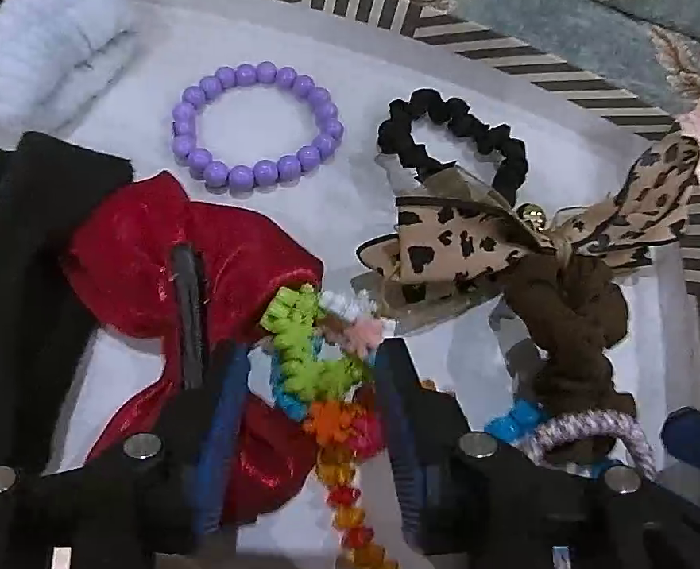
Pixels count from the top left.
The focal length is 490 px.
**Question:** If I'm looking through this camera, how far away is the surface at (396, 46)?
**Answer:** 210 mm

**Question:** Point to a black scrunchie.
**Answer:** (478, 133)

**Question:** Work out how far the shallow tray located at (480, 34) is from the camera's viewpoint.
**Answer:** 198 mm

